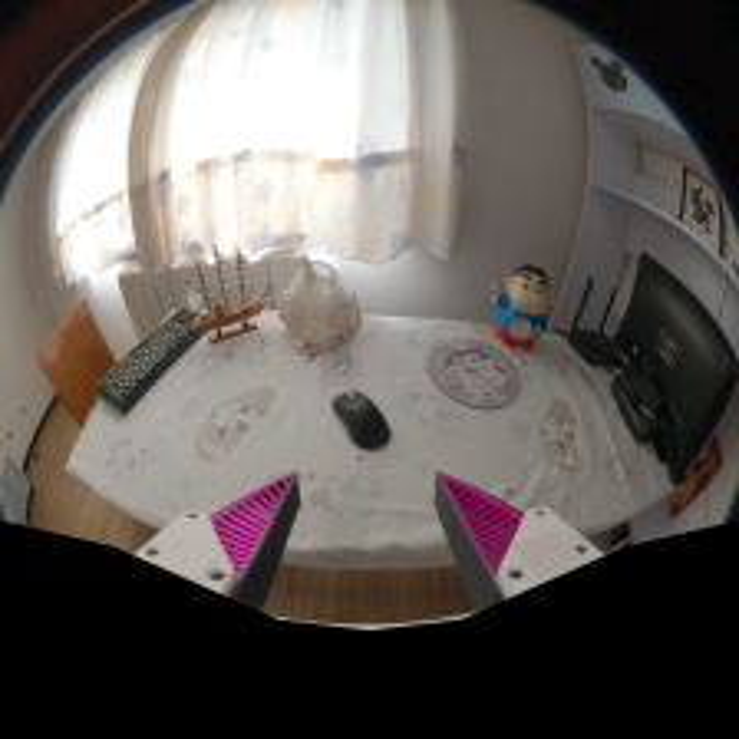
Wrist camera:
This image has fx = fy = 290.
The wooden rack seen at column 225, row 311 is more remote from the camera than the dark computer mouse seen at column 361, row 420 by 14.6 cm.
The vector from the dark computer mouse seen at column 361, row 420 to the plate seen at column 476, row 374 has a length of 29.6 cm.
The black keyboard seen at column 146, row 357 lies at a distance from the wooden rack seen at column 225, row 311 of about 23.2 cm.
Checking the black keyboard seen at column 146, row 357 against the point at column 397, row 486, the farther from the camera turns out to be the black keyboard seen at column 146, row 357.
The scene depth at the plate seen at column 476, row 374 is 61.0 cm.
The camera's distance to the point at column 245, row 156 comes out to 59.4 cm.
